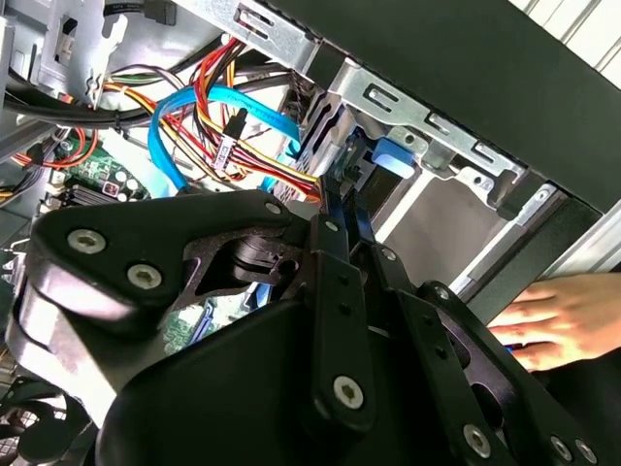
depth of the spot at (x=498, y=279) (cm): 16.7
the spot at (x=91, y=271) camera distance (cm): 6.6
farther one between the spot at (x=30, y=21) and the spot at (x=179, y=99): spot at (x=30, y=21)
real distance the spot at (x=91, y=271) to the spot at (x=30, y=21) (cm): 26.9
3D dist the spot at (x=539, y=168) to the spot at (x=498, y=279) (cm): 5.1
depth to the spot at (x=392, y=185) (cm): 16.4
